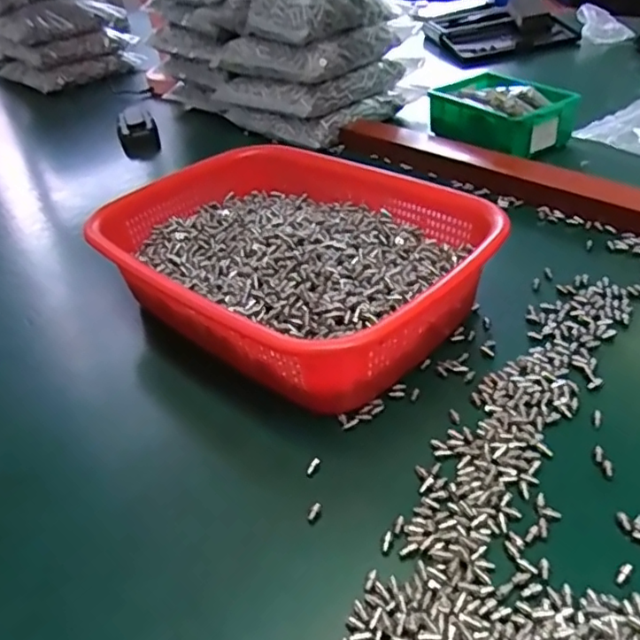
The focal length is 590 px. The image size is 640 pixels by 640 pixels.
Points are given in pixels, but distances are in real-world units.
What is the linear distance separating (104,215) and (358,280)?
0.218m

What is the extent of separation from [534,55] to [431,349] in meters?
0.792

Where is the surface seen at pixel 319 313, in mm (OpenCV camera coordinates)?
(-1, -4, 384)

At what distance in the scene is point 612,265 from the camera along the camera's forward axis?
46.8 cm

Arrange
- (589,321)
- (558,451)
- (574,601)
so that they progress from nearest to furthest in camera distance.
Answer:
(574,601)
(558,451)
(589,321)

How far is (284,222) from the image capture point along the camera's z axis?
456 millimetres

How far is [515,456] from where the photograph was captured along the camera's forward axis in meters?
0.324

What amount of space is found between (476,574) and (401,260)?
222 mm

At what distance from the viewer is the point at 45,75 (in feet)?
3.577

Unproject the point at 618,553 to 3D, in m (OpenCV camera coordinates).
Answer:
(0.140, 0.109, 0.276)

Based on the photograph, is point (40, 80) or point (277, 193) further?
point (40, 80)

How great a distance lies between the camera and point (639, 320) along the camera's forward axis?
0.410m

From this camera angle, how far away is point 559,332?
0.406m

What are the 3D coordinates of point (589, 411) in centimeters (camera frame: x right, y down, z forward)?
(15.9, 5.4, 34.7)

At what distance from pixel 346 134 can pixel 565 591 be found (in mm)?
584

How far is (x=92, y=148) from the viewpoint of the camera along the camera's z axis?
1192 mm

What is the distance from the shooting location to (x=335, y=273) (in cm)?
40.4

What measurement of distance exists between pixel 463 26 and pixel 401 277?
2.781 feet

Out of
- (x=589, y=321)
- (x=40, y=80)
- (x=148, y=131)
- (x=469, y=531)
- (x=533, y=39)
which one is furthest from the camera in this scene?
(x=40, y=80)

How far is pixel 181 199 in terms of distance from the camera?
0.525 meters

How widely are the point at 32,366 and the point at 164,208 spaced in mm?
305

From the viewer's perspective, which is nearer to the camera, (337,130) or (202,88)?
(337,130)
